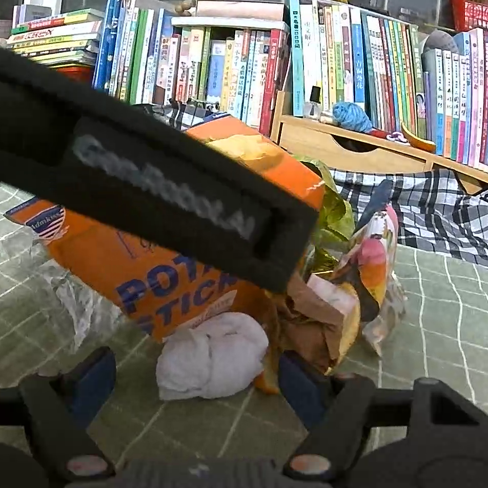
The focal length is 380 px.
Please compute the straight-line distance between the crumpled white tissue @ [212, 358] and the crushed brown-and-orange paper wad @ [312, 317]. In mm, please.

roughly 46 millimetres

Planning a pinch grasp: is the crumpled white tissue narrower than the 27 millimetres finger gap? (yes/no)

no

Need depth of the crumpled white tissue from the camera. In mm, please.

roughly 151 millimetres

